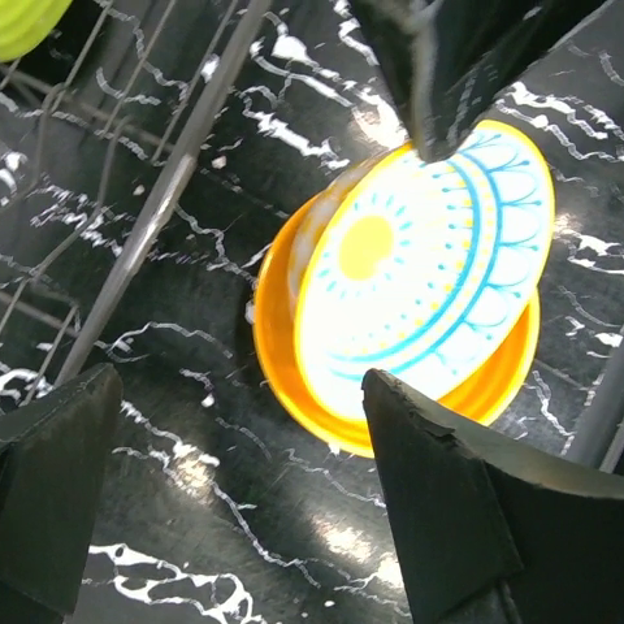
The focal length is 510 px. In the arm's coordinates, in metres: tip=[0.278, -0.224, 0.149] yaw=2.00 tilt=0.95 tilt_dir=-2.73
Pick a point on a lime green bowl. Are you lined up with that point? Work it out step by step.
Lime green bowl: at (9, 26)
Going straight down, the gripper lands at: (239, 371)
Gap right in the image ≈ -0.122 m
Gap up in the image ≈ 0.177 m
Image right, in the arm's axes = (cos(yaw), sin(yaw)) = (cos(2.00), sin(2.00)) = (-0.416, 0.909)
Image up, in the arm's axes = (-sin(yaw), cos(yaw)) = (-0.909, -0.416)
Move = gap right · image right + gap up · image up = -0.122 · (-0.416, 0.909) + 0.177 · (-0.909, -0.416) = (-0.110, -0.185) m
New position = tip + move = (0.278, -0.224) + (-0.110, -0.185) = (0.168, -0.409) m
Distance to move = √((-0.110)² + (-0.185)²) = 0.215 m
Lined up (within 0.02 m)? 0.215 ≥ 0.02, so no
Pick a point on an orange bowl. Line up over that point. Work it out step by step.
Orange bowl: at (486, 393)
Going straight down, the gripper lands at: (239, 371)
Gap right in the image ≈ 0.112 m
Gap up in the image ≈ -0.007 m
Image right, in the arm's axes = (cos(yaw), sin(yaw)) = (cos(2.00), sin(2.00)) = (-0.416, 0.909)
Image up, in the arm's axes = (-sin(yaw), cos(yaw)) = (-0.909, -0.416)
Move = gap right · image right + gap up · image up = 0.112 · (-0.416, 0.909) + (-0.007) · (-0.909, -0.416) = (-0.040, 0.105) m
New position = tip + move = (0.278, -0.224) + (-0.040, 0.105) = (0.238, -0.119) m
Distance to move = √((-0.040)² + 0.105²) = 0.112 m
Lined up to begin with (within 0.02 m)? 0.112 ≥ 0.02, so no
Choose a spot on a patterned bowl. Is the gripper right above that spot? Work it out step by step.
Patterned bowl: at (428, 259)
Going straight down, the gripper lands at: (239, 371)
Gap right in the image ≈ 0.084 m
Gap up in the image ≈ 0.053 m
Image right, in the arm's axes = (cos(yaw), sin(yaw)) = (cos(2.00), sin(2.00)) = (-0.416, 0.909)
Image up, in the arm's axes = (-sin(yaw), cos(yaw)) = (-0.909, -0.416)
Move = gap right · image right + gap up · image up = 0.084 · (-0.416, 0.909) + 0.053 · (-0.909, -0.416) = (-0.083, 0.054) m
New position = tip + move = (0.278, -0.224) + (-0.083, 0.054) = (0.195, -0.170) m
Distance to move = √((-0.083)² + 0.054²) = 0.099 m
Lined up (within 0.02 m)? 0.099 ≥ 0.02, so no
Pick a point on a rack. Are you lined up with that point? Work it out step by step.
Rack: at (53, 100)
Going straight down, the gripper lands at: (239, 371)
Gap right in the image ≈ -0.109 m
Gap up in the image ≈ 0.154 m
Image right, in the arm's axes = (cos(yaw), sin(yaw)) = (cos(2.00), sin(2.00)) = (-0.416, 0.909)
Image up, in the arm's axes = (-sin(yaw), cos(yaw)) = (-0.909, -0.416)
Move = gap right · image right + gap up · image up = -0.109 · (-0.416, 0.909) + 0.154 · (-0.909, -0.416) = (-0.095, -0.163) m
New position = tip + move = (0.278, -0.224) + (-0.095, -0.163) = (0.183, -0.387) m
Distance to move = √((-0.095)² + (-0.163)²) = 0.189 m
Lined up (within 0.02 m)? 0.189 ≥ 0.02, so no
